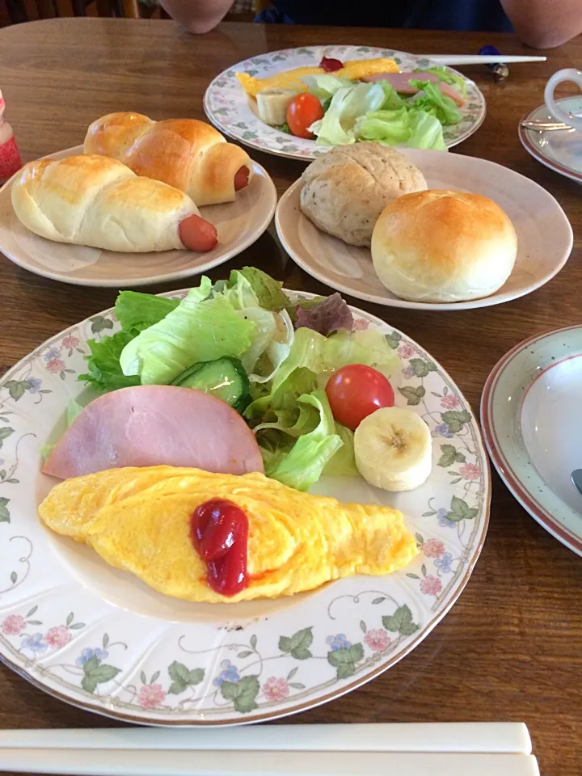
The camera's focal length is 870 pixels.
Given the omelette at pixel <272, 514> and the white plate with floral border at pixel <281, 143>, return the one closer to the camera. Answer: omelette
If I'm looking through this camera, how far away is the point at <320, 484> in metres? Answer: 0.449
distance camera the salad greens at pixel <255, 359>
Give it in metres. Answer: 0.493
